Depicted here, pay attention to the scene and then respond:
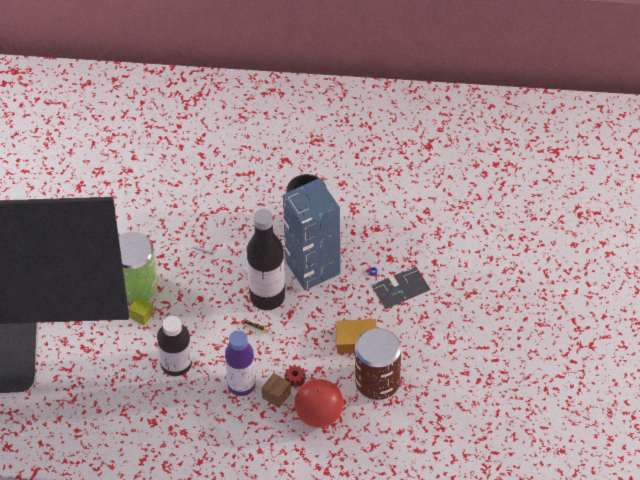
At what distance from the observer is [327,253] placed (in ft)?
14.350

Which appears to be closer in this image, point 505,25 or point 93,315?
point 93,315

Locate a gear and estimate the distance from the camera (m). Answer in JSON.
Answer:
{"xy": [295, 375], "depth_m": 4.330}

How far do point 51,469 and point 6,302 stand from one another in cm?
27.8

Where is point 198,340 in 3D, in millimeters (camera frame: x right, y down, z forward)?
(-202, 167, 4374)

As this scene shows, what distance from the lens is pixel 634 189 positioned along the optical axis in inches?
178.64

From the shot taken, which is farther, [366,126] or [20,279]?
[366,126]

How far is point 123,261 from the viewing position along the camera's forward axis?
4.333 metres

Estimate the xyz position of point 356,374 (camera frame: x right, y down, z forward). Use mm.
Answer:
(59, 218, 4281)

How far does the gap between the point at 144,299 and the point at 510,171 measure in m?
0.682

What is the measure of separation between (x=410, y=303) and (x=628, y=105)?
569mm

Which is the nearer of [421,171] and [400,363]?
[400,363]

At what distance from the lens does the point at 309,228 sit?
4287 mm

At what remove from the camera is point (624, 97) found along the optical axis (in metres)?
4.651

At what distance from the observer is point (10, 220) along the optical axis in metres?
4.058

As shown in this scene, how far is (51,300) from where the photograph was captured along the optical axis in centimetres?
424.5

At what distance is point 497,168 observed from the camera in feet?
14.982

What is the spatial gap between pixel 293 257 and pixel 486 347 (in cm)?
35.5
